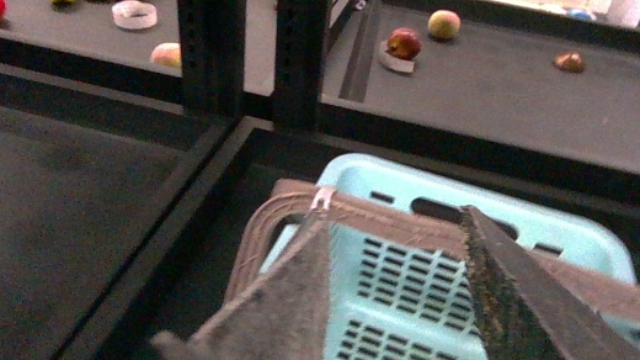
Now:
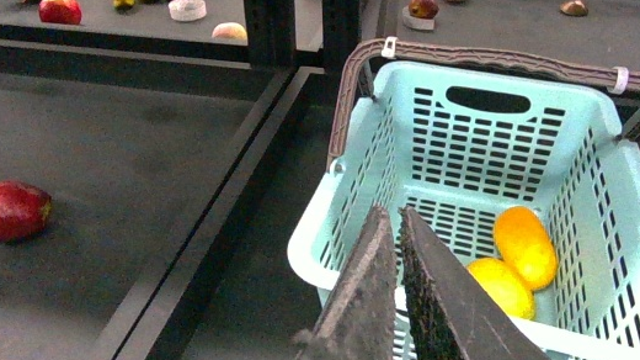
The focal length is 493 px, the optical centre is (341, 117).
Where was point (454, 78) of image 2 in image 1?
[424, 187]
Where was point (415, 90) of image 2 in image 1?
[371, 194]
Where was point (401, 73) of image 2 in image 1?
[356, 171]
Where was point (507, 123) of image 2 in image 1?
hidden
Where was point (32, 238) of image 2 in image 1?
out of view
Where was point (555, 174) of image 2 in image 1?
hidden
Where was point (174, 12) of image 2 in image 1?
[118, 18]
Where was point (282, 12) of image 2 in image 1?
[227, 51]
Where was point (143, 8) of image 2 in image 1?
[85, 6]
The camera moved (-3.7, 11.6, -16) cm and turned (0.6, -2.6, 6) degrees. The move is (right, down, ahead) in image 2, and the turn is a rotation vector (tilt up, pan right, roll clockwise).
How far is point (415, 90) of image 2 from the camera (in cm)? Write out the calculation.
In image 1: (371, 194)
Lens distortion: small
With the camera's turn undone = (371, 194) rotated by (-0.6, 2.6, -6) degrees = (402, 195)
Parallax in y = 195 − 90 = 105 px
Pixels from centre = 195 − 117 = 78 px
Depth = (focal length × move down − pixels from centre × move ahead) / parallax = (493 × 11.6 − 78 × (-16)) / 105 = (5718.8 − (-1248)) / 105 = 6966.8 / 105 = 66.4 cm
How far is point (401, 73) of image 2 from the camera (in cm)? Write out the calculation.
In image 1: (356, 171)
Lens distortion: small
With the camera's turn undone = (356, 171) rotated by (-0.6, 2.6, -6) degrees = (384, 173)
Parallax in y = 173 − 73 = 100 px
Pixels from centre = 173 − 117 = 56 px
Depth = (focal length × move down − pixels from centre × move ahead) / parallax = (493 × 11.6 − 56 × (-16)) / 100 = (5718.8 − (-896)) / 100 = 6614.8 / 100 = 66.1 cm
